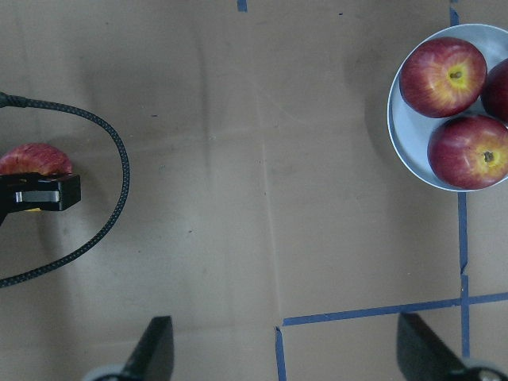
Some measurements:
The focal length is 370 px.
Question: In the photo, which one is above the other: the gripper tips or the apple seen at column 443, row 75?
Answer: the apple seen at column 443, row 75

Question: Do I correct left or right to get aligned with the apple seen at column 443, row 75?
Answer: right

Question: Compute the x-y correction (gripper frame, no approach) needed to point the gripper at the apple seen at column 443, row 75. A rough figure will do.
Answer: 16 cm right, 15 cm up

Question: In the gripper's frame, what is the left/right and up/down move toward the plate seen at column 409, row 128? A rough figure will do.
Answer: 16 cm right, 10 cm up

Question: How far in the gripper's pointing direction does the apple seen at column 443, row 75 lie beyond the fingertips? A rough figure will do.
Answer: 21 cm

